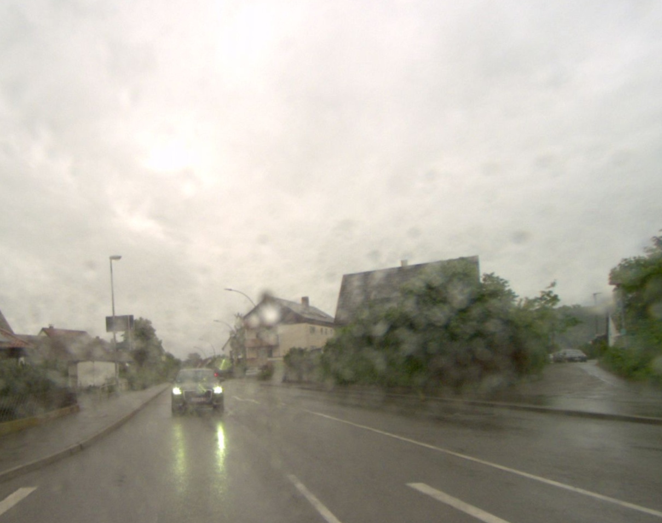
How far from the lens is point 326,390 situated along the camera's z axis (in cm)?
2715

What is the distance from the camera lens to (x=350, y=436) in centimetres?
1086

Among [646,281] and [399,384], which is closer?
[399,384]

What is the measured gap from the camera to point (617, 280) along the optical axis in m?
26.6

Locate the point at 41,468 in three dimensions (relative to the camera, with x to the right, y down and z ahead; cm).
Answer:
(-461, 323, 675)

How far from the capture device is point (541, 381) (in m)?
23.2

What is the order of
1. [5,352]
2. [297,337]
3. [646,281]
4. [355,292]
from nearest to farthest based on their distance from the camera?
[5,352] < [646,281] < [355,292] < [297,337]

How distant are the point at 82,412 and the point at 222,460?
10.0m

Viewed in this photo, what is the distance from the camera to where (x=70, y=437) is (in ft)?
31.9

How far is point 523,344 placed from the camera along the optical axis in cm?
2382

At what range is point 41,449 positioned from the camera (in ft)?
26.6

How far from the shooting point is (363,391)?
78.5 feet

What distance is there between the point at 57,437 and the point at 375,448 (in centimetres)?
689

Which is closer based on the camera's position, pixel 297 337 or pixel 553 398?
pixel 553 398

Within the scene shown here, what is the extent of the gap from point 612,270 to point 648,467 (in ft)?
83.9

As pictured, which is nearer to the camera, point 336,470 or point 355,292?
point 336,470

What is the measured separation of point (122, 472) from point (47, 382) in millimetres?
7398

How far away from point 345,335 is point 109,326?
45.4 feet

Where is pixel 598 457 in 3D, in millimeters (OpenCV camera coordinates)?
(4111, 3194, 8936)

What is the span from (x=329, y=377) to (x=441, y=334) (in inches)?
432

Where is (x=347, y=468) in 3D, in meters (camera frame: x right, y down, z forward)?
(0.25, 3.15, 7.57)

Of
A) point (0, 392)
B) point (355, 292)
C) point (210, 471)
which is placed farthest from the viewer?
point (355, 292)

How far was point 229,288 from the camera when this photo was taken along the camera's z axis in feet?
173
